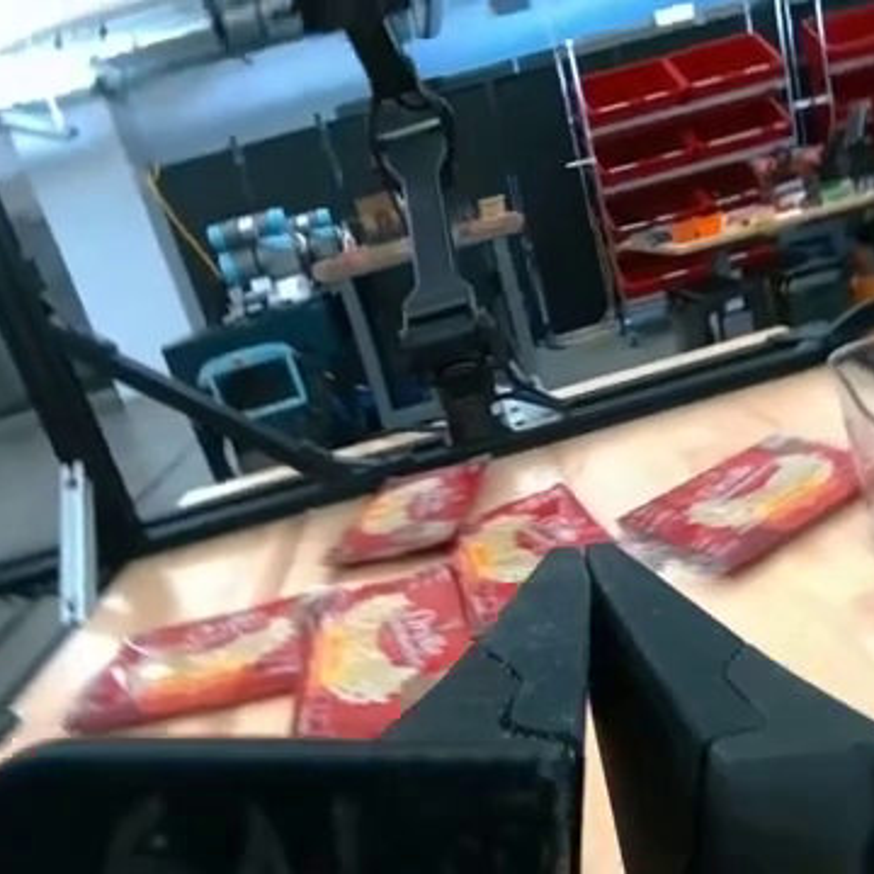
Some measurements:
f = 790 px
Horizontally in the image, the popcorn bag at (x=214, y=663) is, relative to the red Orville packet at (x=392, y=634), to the left.
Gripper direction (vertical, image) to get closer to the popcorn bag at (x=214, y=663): down.
